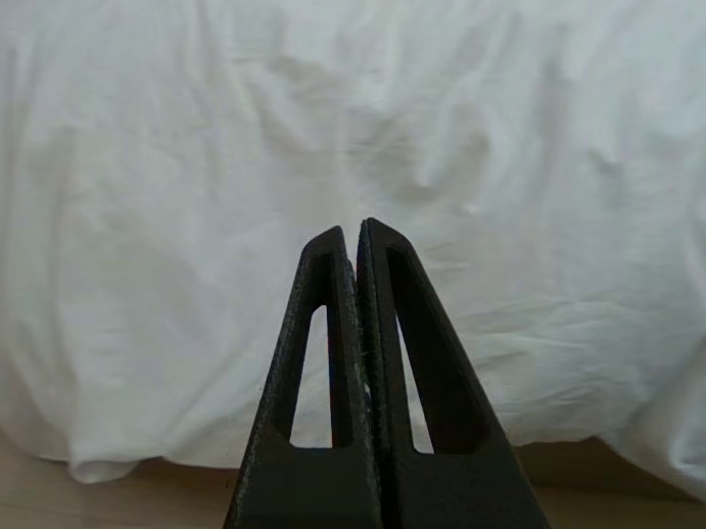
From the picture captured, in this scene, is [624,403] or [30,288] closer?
[624,403]

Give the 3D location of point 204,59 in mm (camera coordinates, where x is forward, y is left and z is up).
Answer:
(523, 118, 165)

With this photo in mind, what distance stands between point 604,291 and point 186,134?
333 millimetres

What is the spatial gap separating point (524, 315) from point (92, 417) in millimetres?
366

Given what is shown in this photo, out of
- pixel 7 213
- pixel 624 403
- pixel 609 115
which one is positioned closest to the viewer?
pixel 609 115

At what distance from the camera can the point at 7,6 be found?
0.585m

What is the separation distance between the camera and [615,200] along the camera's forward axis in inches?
17.80

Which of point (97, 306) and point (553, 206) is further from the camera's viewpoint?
point (97, 306)

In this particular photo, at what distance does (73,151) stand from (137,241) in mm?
93

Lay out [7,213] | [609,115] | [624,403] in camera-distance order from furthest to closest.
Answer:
[7,213] → [624,403] → [609,115]

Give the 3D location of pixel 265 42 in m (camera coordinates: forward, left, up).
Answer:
(0.516, 0.069, 0.175)

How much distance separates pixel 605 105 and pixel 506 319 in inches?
6.25

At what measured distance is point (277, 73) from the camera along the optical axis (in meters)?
0.512

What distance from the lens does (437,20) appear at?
0.507m

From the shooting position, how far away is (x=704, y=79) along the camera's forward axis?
46.1 centimetres

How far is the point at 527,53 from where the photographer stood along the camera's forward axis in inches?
19.15

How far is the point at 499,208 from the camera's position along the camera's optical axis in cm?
48.0

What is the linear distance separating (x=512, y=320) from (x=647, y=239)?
102 mm

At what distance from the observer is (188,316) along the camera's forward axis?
0.527 m

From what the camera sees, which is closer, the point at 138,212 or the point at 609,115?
the point at 609,115

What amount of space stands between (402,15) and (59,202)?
0.318 m

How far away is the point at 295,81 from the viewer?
508 mm

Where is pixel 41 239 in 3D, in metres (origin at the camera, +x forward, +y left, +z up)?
(0.552, 0.270, 0.022)
